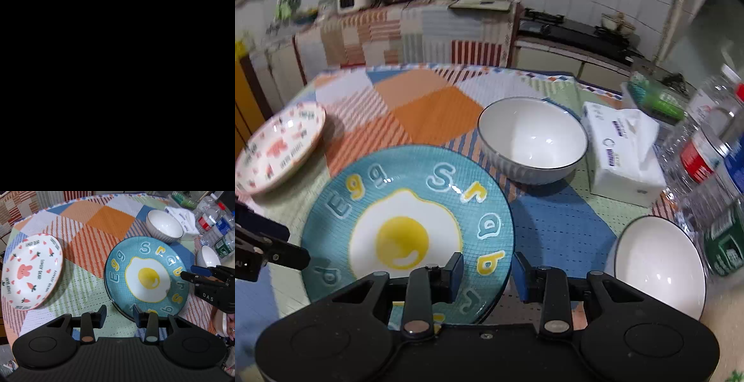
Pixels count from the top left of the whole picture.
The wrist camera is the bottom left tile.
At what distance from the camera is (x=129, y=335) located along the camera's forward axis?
8.40 inches

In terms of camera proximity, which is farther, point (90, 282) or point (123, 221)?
point (123, 221)

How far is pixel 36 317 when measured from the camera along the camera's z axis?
189mm

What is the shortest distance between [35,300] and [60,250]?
0.126 meters

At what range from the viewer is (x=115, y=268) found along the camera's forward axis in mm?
226

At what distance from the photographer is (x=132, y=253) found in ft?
0.820

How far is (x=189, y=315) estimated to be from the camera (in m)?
0.246

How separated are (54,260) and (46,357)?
0.239 m

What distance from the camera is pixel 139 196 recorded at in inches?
15.22

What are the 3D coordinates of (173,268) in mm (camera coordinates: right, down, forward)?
(139, -33, 252)

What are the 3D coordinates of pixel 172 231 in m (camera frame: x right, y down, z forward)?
(0.172, -0.161, 0.292)

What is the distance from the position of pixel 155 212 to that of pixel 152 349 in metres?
0.348

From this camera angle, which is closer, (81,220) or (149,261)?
(149,261)

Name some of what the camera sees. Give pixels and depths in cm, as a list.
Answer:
- carrot dish (31,271): 20.9 cm
- white ribbed bowl (165,225): 29.8 cm
- desk (91,220): 29.3 cm
- blue egg plate (147,277): 24.8 cm

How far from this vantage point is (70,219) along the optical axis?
0.937ft

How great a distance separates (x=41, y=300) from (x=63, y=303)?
0.164 ft

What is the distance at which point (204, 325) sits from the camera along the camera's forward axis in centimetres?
24.1
